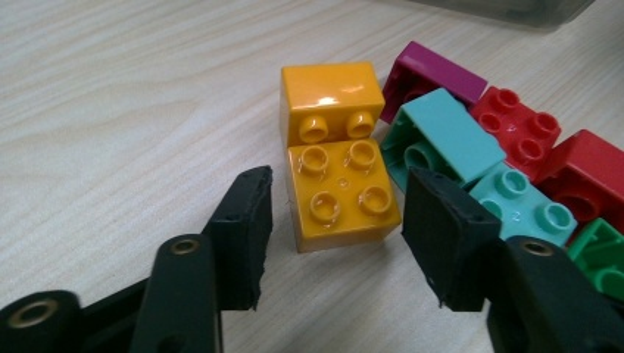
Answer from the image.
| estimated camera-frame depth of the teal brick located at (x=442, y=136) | 0.10 m |
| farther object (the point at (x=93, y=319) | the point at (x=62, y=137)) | The point at (x=62, y=137) |
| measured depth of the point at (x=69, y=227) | 0.11 m |
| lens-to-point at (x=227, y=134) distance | 0.13 m |
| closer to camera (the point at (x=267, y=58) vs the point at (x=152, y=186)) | The point at (x=152, y=186) |
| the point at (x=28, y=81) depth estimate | 0.13 m |
